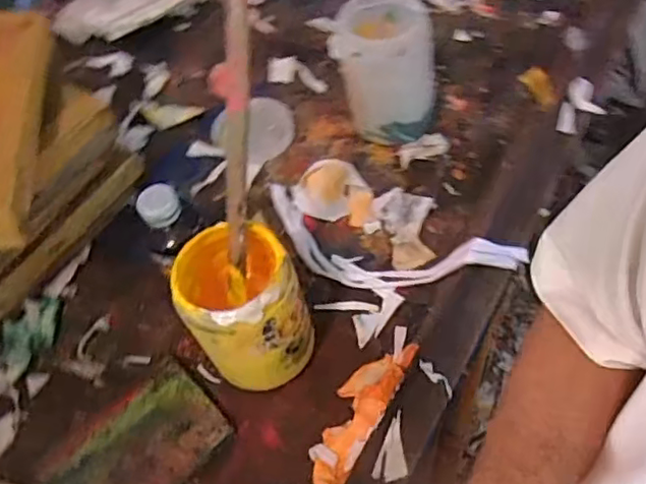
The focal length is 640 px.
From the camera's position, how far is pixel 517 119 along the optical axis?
72.5 cm

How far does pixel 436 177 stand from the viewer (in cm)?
69.2

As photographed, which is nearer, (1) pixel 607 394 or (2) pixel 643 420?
(2) pixel 643 420

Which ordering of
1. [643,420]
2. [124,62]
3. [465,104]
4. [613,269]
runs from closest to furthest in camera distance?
[643,420] < [613,269] < [465,104] < [124,62]

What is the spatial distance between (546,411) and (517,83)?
48.5 centimetres

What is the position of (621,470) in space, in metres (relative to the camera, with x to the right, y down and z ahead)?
(0.166, 0.127, 0.336)

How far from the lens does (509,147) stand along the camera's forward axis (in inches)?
27.80

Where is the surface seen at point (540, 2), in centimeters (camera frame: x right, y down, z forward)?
(29.3, -32.2, 82.3)

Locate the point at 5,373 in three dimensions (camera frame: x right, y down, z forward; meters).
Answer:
(-0.294, 0.124, 0.637)

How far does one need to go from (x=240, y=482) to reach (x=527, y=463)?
0.280m

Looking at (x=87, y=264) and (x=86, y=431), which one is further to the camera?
(x=87, y=264)

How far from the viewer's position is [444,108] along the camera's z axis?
29.27 inches

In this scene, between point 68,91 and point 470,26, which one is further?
point 470,26

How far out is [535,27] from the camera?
80.0cm

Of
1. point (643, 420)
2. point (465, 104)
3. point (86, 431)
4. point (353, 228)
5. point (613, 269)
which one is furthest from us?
point (465, 104)

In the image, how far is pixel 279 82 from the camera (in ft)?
2.624

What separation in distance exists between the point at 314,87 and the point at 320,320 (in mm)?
313

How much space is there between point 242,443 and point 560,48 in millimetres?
606

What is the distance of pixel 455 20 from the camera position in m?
0.818

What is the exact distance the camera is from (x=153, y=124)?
2.567 ft

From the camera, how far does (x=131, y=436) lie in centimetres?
57.4

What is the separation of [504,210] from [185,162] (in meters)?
0.373

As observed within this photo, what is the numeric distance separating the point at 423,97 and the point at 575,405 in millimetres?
367
